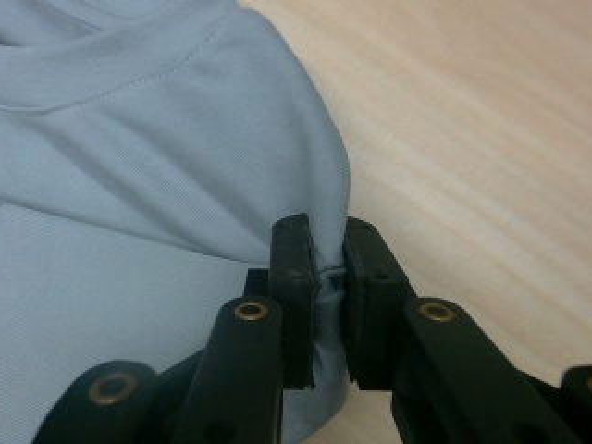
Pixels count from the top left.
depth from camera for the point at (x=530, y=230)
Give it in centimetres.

Approximately 14.6 centimetres.

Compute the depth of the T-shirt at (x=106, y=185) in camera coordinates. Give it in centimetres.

I'd say 9.7 centimetres.

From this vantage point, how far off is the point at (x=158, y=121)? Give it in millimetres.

That's 100 millimetres.

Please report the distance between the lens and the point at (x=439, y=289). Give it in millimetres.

Roughly 140 millimetres.

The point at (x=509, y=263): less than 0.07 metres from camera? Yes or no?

No.

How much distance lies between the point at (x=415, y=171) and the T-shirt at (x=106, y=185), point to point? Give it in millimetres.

Looks like 103 millimetres.

